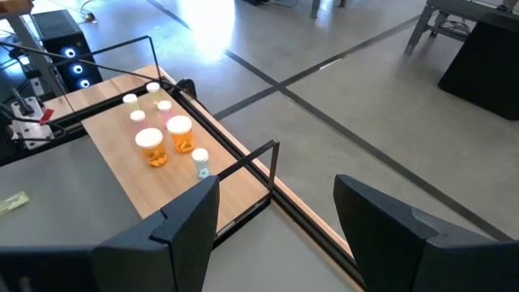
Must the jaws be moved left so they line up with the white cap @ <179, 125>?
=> yes
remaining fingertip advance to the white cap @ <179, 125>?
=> ~36.8 cm
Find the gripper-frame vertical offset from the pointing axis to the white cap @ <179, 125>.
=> down by 7.7 cm
